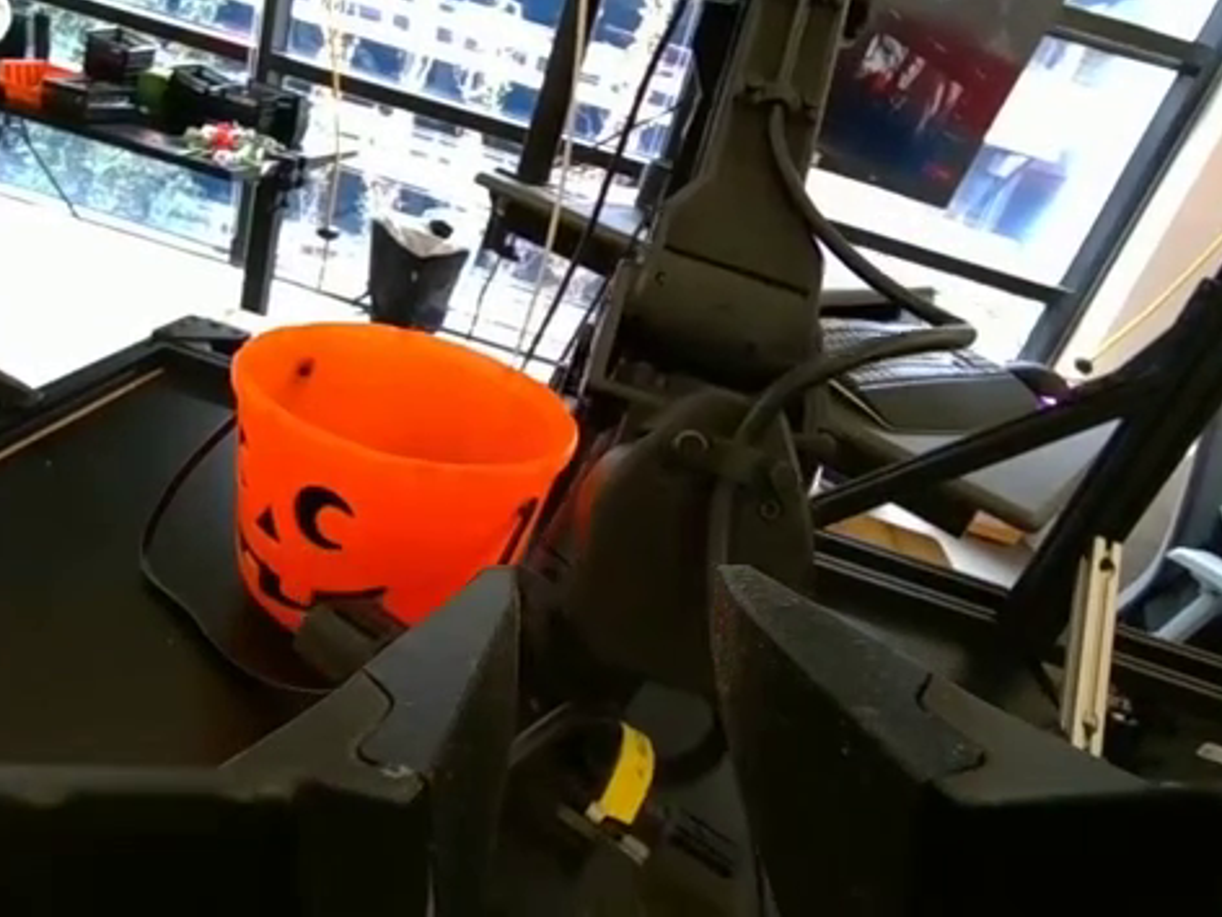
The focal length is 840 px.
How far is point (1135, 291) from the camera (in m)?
2.869
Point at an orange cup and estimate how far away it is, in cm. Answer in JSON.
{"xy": [399, 410], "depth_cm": 51.0}
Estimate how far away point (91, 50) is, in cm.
195.0
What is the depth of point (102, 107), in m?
1.829
